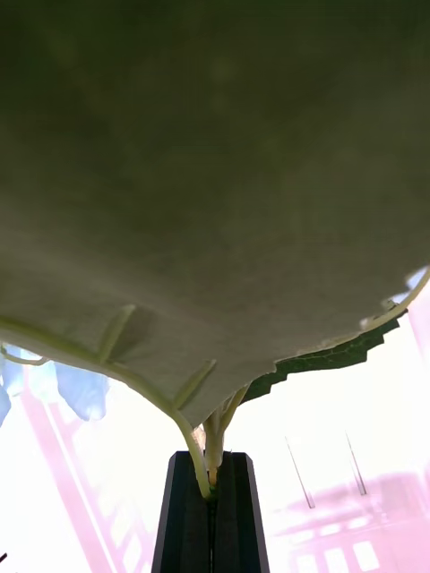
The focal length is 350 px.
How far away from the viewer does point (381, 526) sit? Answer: It's 30.4 centimeters away.
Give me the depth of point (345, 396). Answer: The camera is 30.2 centimeters from point (345, 396).
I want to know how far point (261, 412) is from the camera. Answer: I'd say 31.0 centimeters.
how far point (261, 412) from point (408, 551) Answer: Approximately 15.9 centimeters.
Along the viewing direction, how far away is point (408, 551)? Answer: 28.3 centimeters or so.
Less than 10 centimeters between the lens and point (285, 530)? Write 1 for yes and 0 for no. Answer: 0
